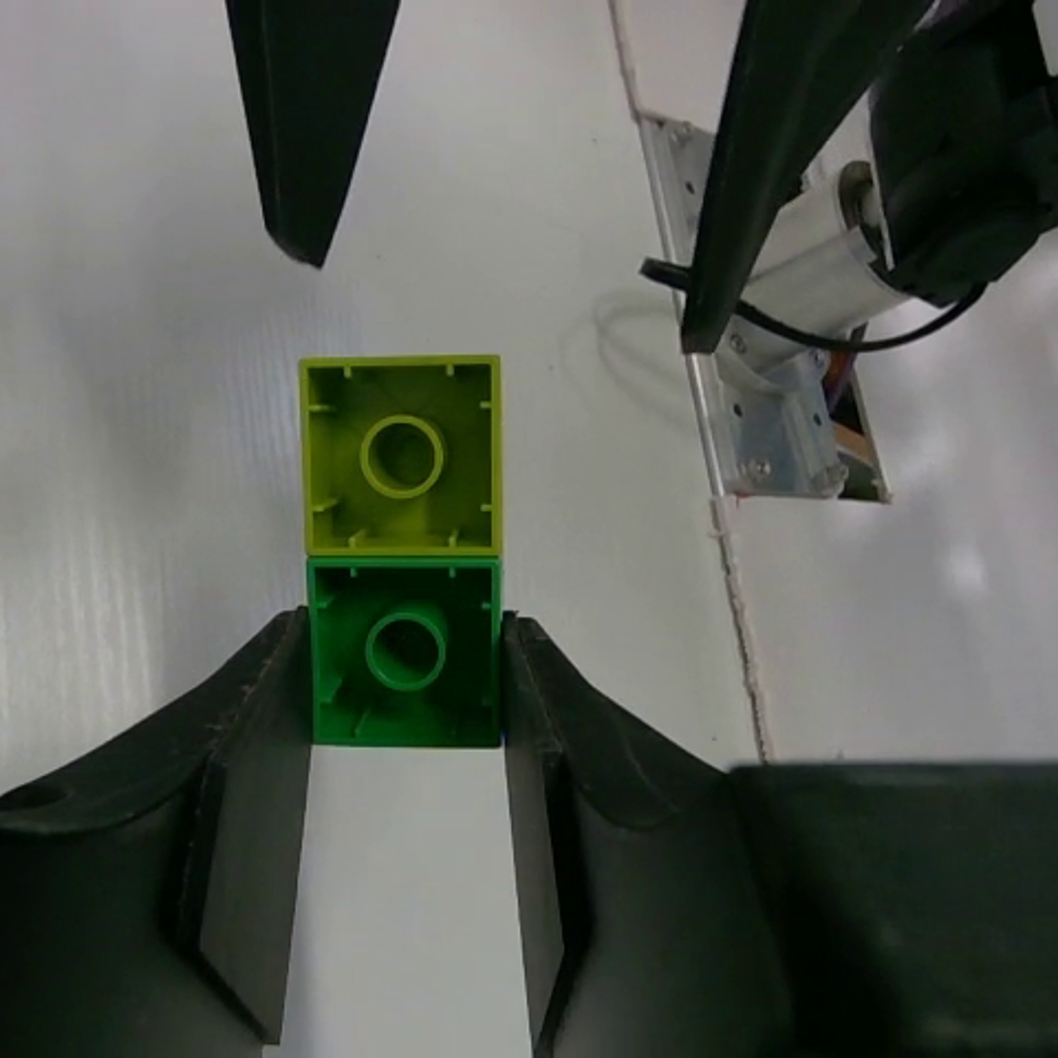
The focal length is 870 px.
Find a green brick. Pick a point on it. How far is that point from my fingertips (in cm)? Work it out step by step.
Where the fingertips would meet: at (407, 638), depth ≈ 14.9 cm
Green brick: at (402, 627), depth ≈ 14.6 cm
Ahead = object depth - fingertip depth = 14.6 - 14.9 = -0.3 cm
Right of the fingertips ≈ -0.1 cm
Down from the fingertips ≈ -0.2 cm
Distance = sqrt(ahead^2 + right^2 + down^2) = sqrt((-0.3)^2 + (-0.1)^2 + (-0.2)^2) = 0.4 cm
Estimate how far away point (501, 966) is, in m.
0.283
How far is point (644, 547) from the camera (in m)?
0.364
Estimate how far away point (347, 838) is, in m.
0.268
